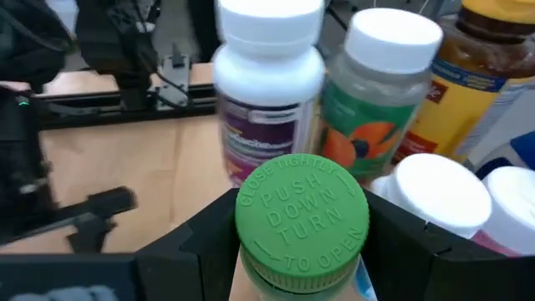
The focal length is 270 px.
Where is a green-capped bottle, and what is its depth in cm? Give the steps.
Location: (302, 221)
Endpoints: (237, 229), (369, 226)
Apparent size = √((369 - 237)² + (229 - 226)²) = 132 px
True size ≈ 3.9 cm
Depth = focal length × true size / apparent size = 270 × 3.9 / 132 = 8.0 cm
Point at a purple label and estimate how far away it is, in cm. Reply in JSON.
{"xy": [261, 134], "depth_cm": 15.1}
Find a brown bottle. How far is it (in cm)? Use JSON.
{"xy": [490, 75], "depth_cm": 15.4}
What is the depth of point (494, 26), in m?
0.15
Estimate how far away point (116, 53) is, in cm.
36.7
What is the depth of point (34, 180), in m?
0.22
